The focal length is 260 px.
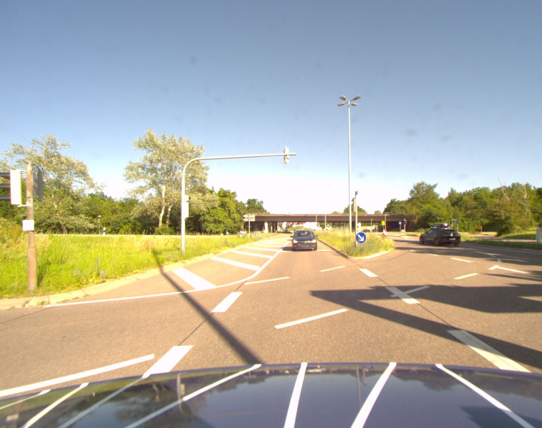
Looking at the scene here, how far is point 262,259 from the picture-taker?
14.6 m

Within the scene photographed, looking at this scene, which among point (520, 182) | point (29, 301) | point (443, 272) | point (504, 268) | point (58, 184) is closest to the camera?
point (29, 301)

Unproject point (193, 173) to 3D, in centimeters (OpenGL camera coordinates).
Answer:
(-1151, 614, -4284)

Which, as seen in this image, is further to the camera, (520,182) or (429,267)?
(520,182)

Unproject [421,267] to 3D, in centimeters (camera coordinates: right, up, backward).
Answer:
(599, -208, -955)

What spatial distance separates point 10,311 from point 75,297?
3.55 ft

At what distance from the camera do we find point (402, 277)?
771 centimetres

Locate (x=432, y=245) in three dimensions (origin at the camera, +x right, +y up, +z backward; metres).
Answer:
(14.75, -2.87, -22.04)

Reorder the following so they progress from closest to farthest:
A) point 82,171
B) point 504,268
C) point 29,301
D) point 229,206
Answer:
point 29,301
point 504,268
point 82,171
point 229,206

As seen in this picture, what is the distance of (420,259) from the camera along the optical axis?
11964mm

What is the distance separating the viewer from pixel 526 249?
18.4 meters

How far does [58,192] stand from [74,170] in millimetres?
9752

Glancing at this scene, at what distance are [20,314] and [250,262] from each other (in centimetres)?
835

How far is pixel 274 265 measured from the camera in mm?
11845

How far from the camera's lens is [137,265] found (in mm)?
10538

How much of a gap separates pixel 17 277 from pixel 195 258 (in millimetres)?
6944

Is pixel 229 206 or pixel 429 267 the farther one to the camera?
pixel 229 206

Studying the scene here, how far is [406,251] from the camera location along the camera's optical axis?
16228 mm

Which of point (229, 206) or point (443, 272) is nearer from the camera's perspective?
point (443, 272)

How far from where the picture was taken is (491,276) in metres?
7.42

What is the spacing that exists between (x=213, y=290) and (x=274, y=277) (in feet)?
7.24

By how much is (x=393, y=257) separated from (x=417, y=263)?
2484 mm

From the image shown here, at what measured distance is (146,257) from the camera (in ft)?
43.0
